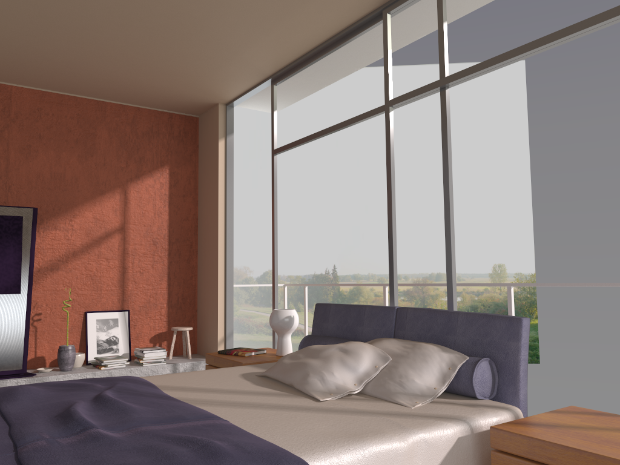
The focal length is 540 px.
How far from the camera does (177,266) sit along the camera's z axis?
20.7 ft

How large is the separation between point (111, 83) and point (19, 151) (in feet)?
3.83

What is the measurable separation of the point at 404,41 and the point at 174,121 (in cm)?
306

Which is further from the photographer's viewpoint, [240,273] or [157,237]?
[240,273]

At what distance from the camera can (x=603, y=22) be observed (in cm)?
266

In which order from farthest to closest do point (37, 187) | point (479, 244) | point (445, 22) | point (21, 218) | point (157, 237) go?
point (479, 244) → point (157, 237) → point (37, 187) → point (21, 218) → point (445, 22)

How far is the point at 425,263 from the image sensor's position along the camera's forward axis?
73.7 ft

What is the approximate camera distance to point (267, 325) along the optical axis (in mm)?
22811

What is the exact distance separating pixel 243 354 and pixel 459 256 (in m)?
19.6

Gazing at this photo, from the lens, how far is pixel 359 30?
4294 mm

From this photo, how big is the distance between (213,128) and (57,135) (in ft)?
5.45

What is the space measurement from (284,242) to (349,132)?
551 cm

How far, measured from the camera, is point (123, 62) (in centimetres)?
499

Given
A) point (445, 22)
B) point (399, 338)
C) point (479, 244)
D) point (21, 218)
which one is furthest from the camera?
point (479, 244)

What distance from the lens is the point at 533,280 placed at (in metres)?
22.0

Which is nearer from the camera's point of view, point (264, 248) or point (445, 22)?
point (445, 22)

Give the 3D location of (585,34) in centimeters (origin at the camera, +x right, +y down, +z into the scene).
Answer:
(143, -103, 278)

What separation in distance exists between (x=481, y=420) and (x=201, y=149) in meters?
5.10

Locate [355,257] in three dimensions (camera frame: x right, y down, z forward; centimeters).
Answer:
(193, 104, 2272)

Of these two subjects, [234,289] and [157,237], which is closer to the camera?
[157,237]

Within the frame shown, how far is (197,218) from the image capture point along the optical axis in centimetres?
651

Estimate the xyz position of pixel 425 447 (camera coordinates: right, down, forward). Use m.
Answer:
(0.42, 0.78, 1.96)

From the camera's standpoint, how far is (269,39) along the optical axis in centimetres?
455
